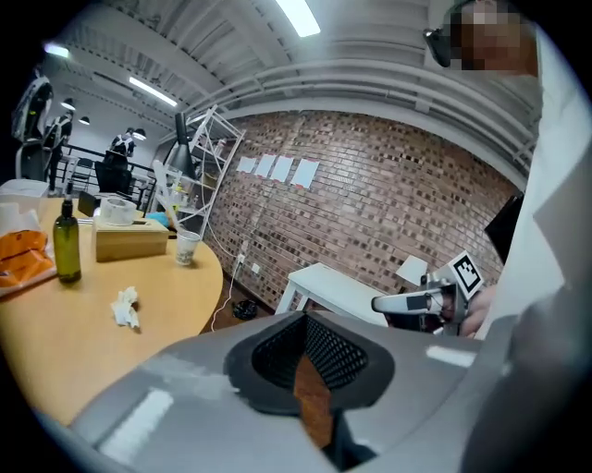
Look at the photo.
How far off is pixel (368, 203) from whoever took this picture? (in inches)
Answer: 43.3 inches.
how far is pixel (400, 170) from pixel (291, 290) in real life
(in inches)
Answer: 51.6 inches.
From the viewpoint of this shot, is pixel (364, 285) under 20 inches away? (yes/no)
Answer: No.
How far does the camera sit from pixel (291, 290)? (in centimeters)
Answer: 69.9 centimeters.
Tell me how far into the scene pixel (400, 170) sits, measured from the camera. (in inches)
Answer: 39.3 inches.
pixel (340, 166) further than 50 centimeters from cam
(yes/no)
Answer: Yes.
